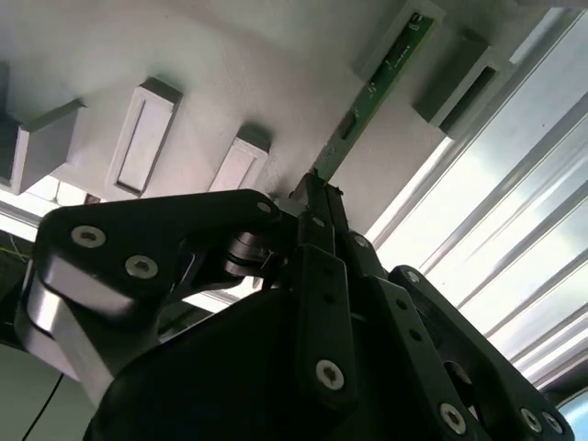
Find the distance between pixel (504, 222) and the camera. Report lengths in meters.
That's 0.213 m.

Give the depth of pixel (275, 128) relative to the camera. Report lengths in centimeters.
Somewhere near 17.7 cm.

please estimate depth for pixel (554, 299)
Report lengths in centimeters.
Depth: 24.5 cm.

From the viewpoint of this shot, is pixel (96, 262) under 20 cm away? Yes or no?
yes

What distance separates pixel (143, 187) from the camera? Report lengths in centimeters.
The depth is 18.8 cm.

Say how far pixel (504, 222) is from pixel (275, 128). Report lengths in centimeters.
~14.6 cm

